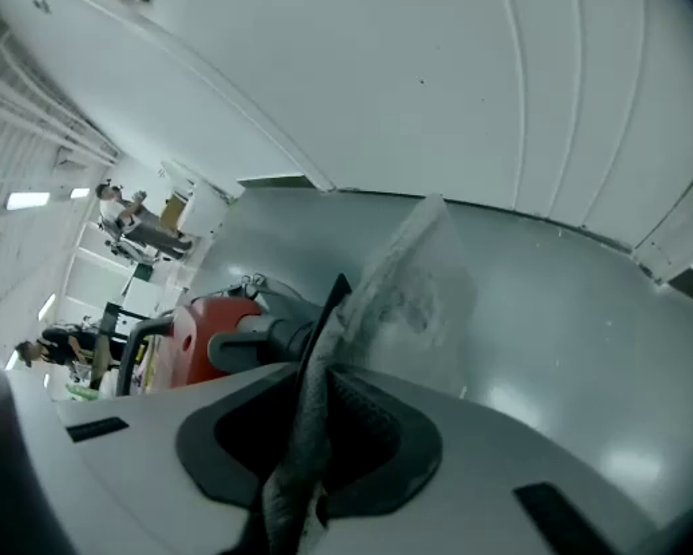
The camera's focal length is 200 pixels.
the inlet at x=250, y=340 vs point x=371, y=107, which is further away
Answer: Of the pair the inlet at x=250, y=340 and point x=371, y=107, the one farther out is point x=371, y=107.
